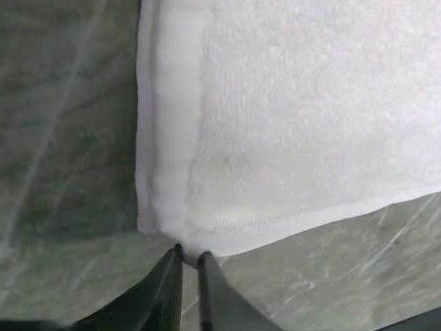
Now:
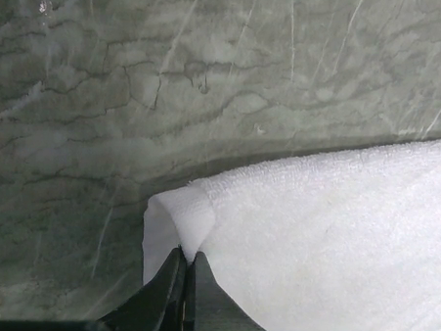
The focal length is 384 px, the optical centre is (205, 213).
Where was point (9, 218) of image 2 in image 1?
out of view
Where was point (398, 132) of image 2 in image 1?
out of view
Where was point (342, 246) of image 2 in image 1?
out of view
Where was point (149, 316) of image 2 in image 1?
on the gripper
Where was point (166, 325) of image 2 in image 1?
on the gripper
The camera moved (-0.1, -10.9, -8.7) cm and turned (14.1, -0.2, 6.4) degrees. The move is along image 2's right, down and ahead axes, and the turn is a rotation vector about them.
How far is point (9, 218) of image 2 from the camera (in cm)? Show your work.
Match in image 1: out of view, so can't triangulate
Estimated depth: about 13.1 cm
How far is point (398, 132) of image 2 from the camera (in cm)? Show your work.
Match in image 1: out of view, so can't triangulate
Estimated depth: about 20.6 cm
